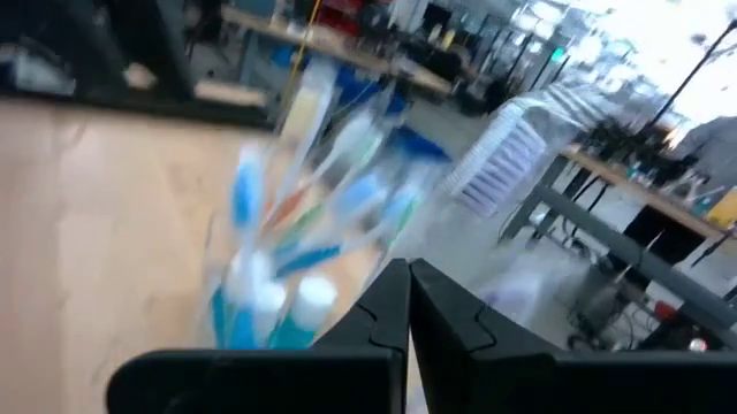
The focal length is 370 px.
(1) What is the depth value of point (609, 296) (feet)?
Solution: 7.9 feet
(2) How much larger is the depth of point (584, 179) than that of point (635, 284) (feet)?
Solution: 1.5 feet
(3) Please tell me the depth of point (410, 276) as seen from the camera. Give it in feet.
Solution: 0.3 feet
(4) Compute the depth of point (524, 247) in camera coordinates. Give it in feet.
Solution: 8.9 feet
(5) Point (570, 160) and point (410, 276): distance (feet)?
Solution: 8.7 feet
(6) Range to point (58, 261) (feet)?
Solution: 0.9 feet
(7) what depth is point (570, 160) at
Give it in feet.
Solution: 7.9 feet
